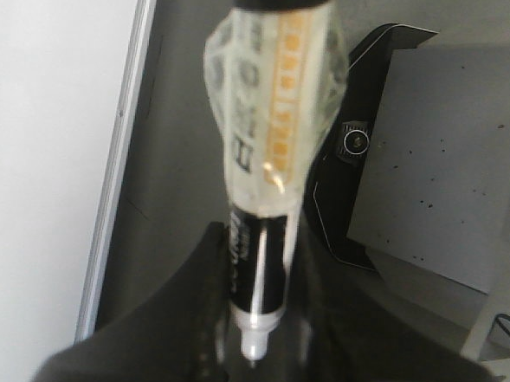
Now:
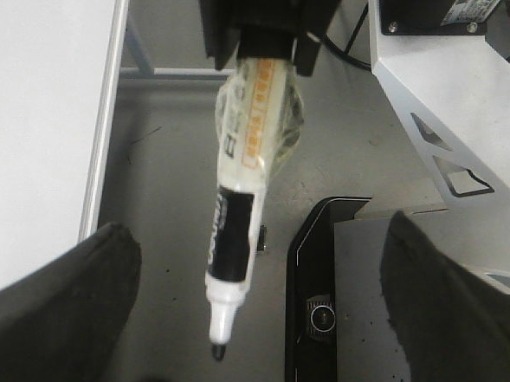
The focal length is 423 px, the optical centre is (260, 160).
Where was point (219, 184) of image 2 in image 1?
moved
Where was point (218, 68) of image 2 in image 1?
moved
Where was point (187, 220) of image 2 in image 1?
hidden
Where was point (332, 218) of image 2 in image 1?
[392, 45]
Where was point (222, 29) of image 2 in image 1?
moved
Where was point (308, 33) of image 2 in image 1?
moved
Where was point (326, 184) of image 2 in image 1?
[390, 8]
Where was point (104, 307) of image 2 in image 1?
on the gripper
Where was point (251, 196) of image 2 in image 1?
moved
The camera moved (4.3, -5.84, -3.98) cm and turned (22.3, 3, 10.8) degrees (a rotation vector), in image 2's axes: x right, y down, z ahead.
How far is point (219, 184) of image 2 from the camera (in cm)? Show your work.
In image 1: it moved, so can't triangulate
Depth by eye ≈ 13.3 cm
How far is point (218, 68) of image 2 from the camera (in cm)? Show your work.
In image 1: it moved, so can't triangulate
Depth by eye ≈ 13.4 cm
